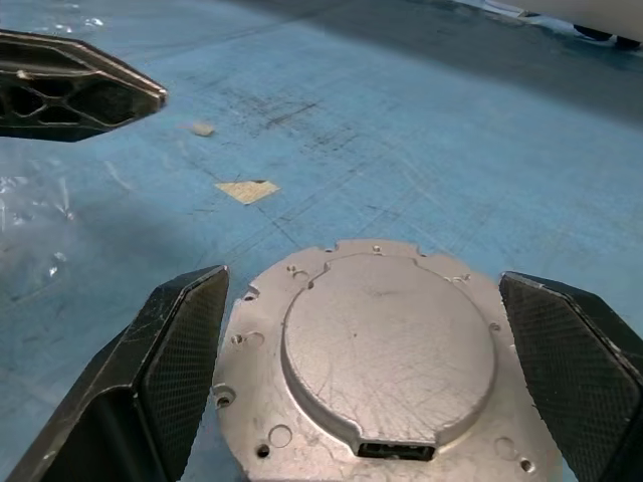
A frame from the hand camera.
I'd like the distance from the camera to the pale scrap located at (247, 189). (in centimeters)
22.8 cm or so.
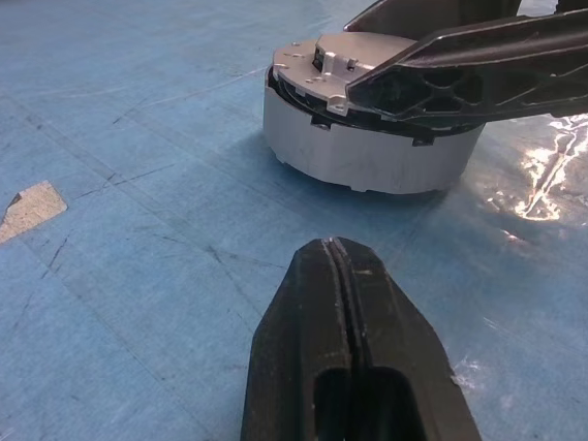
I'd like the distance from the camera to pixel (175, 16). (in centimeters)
33.9 cm or so.
